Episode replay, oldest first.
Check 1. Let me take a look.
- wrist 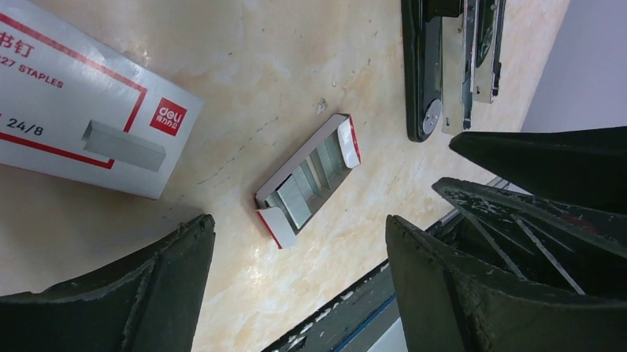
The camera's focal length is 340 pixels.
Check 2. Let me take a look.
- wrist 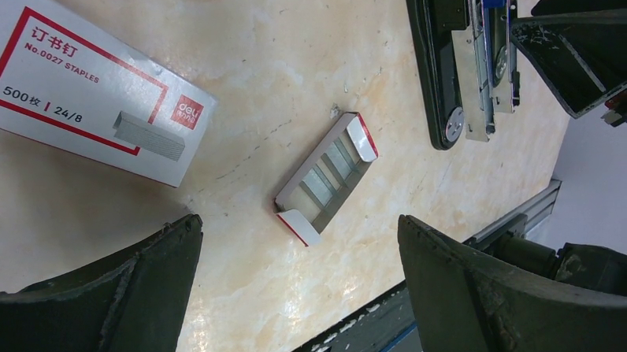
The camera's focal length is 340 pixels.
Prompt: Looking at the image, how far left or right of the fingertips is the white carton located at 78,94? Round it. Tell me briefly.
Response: About 0.07 metres left.

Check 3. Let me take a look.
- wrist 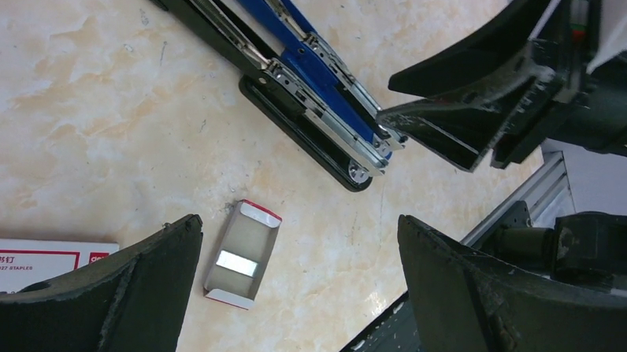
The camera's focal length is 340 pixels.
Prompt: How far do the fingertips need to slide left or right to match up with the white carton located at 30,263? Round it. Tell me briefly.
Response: Roughly 0.14 metres left.

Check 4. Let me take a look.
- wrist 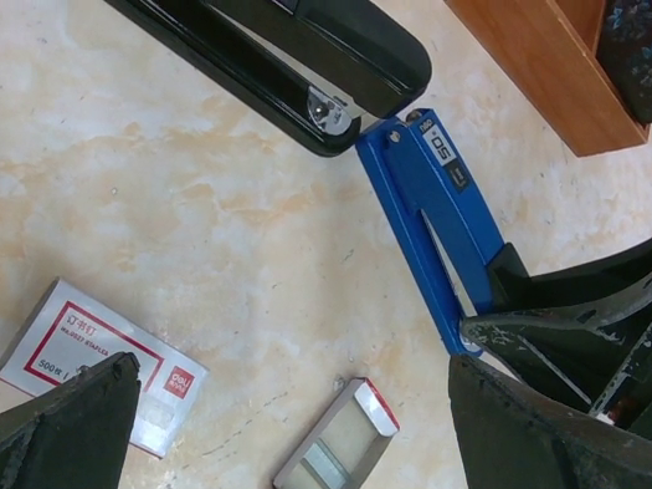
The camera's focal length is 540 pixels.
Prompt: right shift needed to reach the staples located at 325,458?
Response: Yep

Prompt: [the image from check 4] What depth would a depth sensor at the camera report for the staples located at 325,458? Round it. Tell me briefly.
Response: 0.26 metres.

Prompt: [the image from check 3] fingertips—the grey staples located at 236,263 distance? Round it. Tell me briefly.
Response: Looks like 0.12 metres.

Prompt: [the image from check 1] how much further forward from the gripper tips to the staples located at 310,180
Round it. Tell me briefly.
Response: About 0.04 metres along the axis.

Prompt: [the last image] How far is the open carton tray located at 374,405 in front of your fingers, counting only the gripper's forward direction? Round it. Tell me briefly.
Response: 0.05 metres forward.

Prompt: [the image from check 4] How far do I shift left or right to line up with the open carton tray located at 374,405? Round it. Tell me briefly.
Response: Just about 0.04 metres right.

